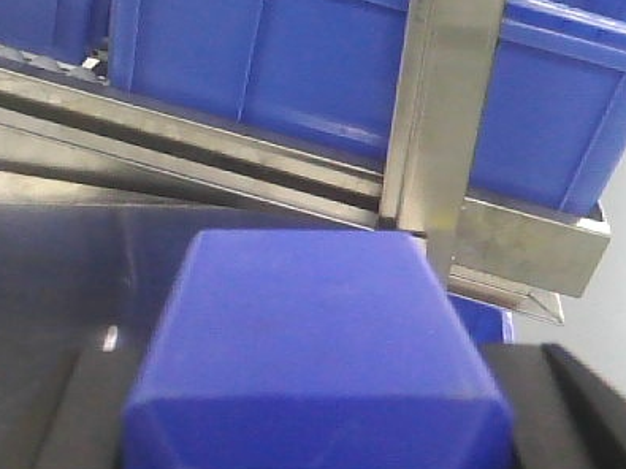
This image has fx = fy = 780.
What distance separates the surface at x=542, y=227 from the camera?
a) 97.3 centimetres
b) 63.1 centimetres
b)
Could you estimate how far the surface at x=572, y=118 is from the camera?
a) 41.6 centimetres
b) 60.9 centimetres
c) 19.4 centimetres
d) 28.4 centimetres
b)
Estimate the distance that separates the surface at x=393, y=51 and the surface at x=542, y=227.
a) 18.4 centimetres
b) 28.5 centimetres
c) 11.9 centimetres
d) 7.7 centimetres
a)
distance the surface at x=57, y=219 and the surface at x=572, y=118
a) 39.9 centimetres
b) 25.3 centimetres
a)
